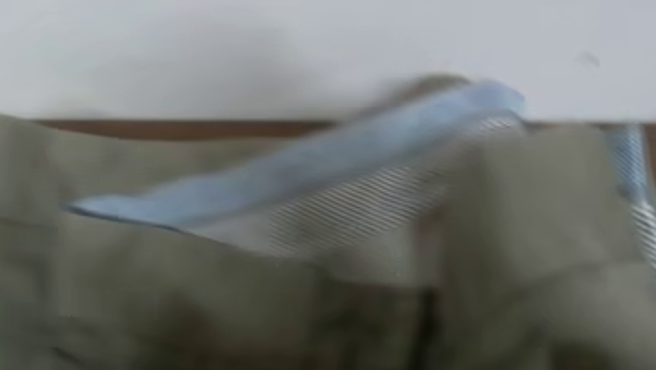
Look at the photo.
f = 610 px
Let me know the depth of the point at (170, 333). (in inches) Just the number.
10
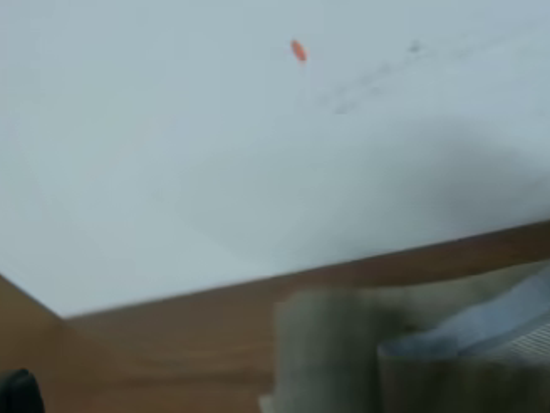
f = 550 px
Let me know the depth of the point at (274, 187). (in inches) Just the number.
14
